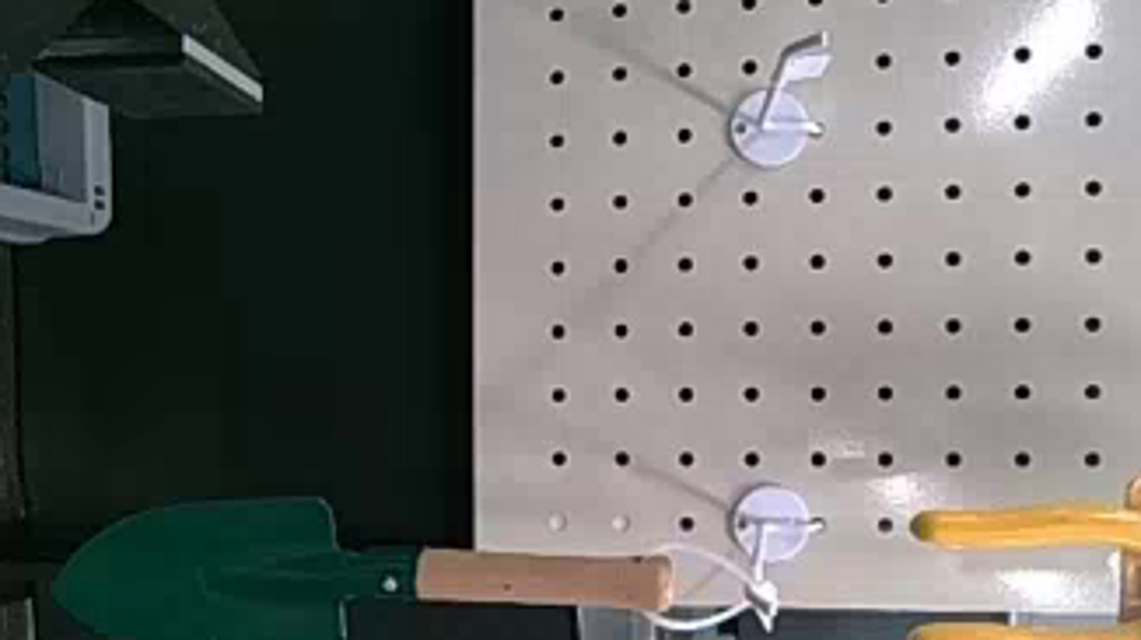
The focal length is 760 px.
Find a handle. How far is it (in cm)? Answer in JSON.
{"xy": [474, 578], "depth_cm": 26.5}
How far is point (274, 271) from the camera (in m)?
0.386
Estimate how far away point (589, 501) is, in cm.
34.4
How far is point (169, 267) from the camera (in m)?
0.390
